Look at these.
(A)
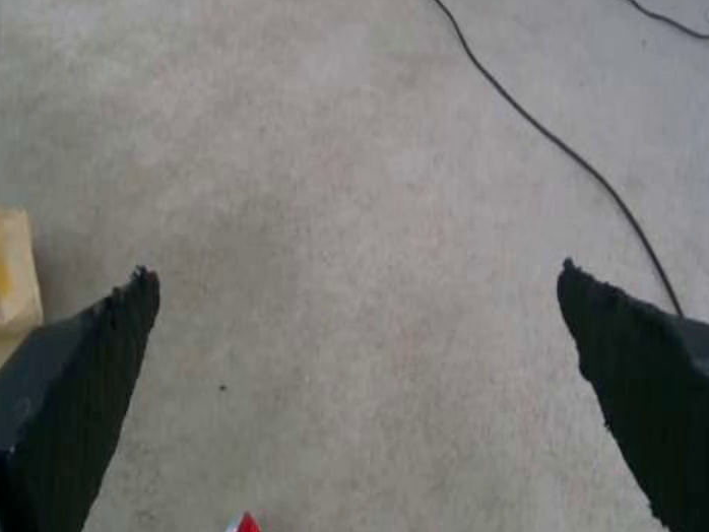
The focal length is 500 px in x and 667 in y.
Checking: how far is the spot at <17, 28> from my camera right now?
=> about 83.7 centimetres
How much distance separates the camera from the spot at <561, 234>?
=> about 76.2 centimetres
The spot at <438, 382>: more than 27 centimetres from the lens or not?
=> yes
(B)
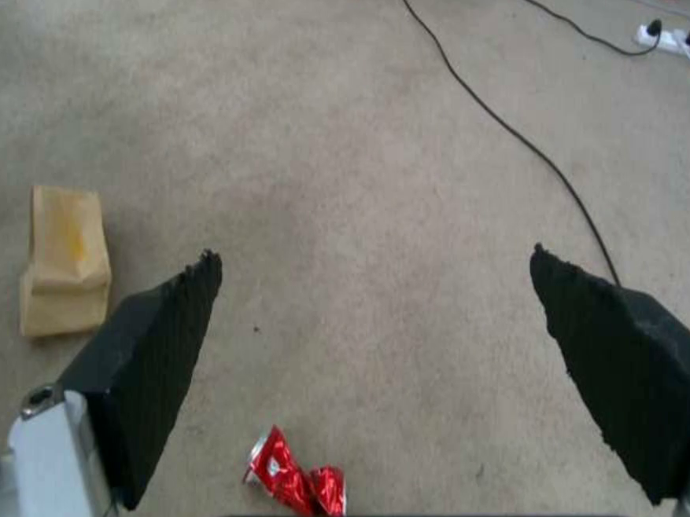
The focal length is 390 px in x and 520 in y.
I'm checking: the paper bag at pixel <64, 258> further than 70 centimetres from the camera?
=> no
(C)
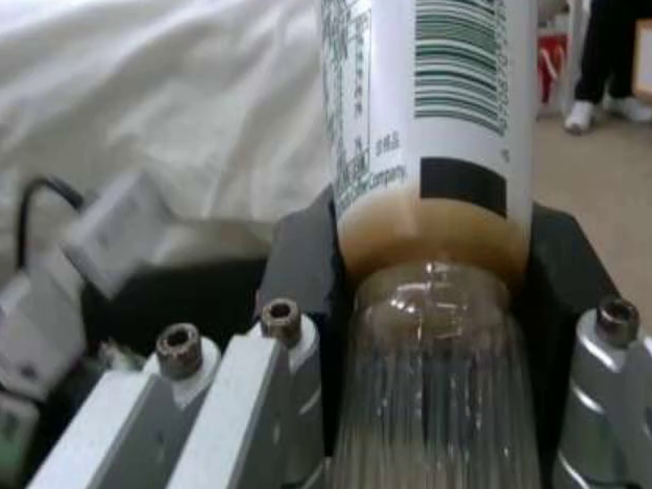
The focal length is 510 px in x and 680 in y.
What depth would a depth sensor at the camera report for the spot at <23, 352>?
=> about 21.6 centimetres
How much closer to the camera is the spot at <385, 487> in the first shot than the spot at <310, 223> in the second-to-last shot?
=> 15.5 centimetres
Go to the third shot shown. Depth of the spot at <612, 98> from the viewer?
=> about 212.3 centimetres
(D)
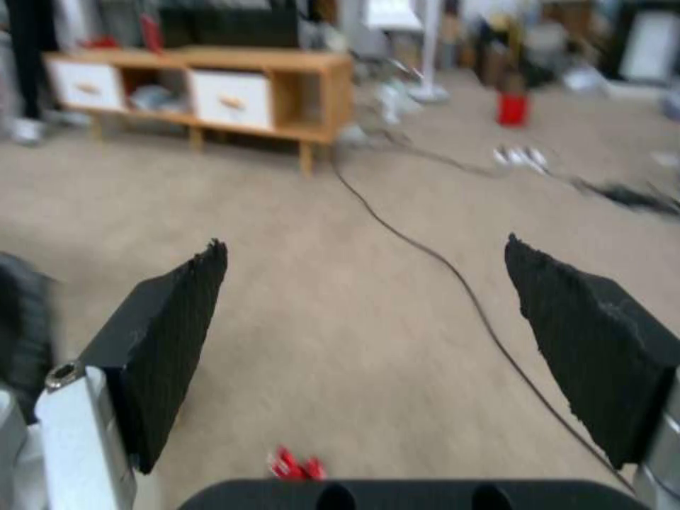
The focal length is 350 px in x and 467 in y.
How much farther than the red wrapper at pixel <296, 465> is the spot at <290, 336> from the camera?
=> about 28.5 centimetres
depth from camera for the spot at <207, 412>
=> about 76.6 centimetres
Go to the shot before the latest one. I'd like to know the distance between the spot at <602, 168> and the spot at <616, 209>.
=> about 32.9 centimetres
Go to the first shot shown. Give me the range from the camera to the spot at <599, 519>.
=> about 50.7 centimetres
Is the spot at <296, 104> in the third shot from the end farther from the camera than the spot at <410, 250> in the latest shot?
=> no
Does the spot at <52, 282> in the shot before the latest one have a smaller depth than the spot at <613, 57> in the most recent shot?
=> yes
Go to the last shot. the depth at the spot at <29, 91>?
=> about 202.7 centimetres
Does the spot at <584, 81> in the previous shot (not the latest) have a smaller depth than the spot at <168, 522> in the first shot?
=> no
